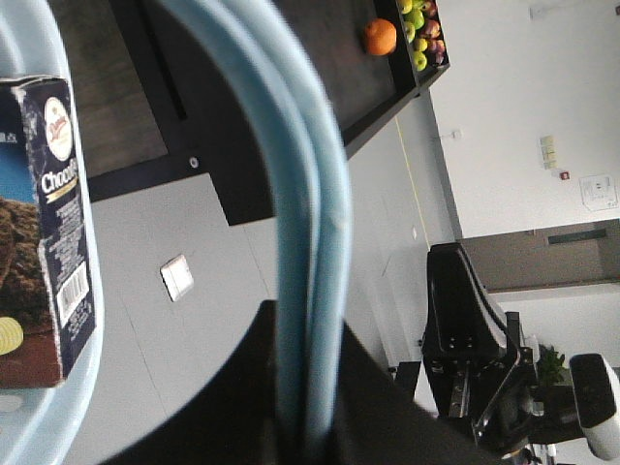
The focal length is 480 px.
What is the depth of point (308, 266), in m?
0.080
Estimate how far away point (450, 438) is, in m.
0.065
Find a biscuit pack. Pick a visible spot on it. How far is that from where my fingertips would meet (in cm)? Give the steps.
Where the fingertips would meet: at (298, 330), depth ≈ 12.0 cm
Biscuit pack: at (46, 288), depth ≈ 20.1 cm
Ahead = object depth − fingertip depth = 20.1 − 12.0 = 8.1 cm
Right of the fingertips ≈ -10.5 cm
Down from the fingertips ≈ 0.2 cm
Straight-line distance = √(ahead² + right² + down²) = √(8.1² + (-10.5)² + 0.2²) = 13.3 cm
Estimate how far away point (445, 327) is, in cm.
33.2
